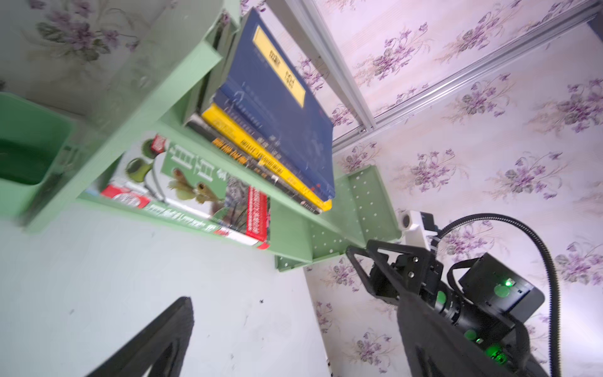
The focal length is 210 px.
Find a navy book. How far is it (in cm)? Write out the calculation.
Location: (264, 87)
Edges: (236, 46), (334, 192)
Apparent size = sqrt((334 - 236)**2 + (192 - 46)**2) = 176 px
True size ~ 18.7 cm
Distance from the camera = focal length * true size / apparent size = 210 * 18.7 / 176 = 22.3 cm
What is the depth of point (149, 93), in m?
0.135
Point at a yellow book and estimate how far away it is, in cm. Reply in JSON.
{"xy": [216, 118], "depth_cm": 17.2}
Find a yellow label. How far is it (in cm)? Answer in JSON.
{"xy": [262, 42], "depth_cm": 22.7}
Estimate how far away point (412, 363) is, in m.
0.087
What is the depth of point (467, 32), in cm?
50.9
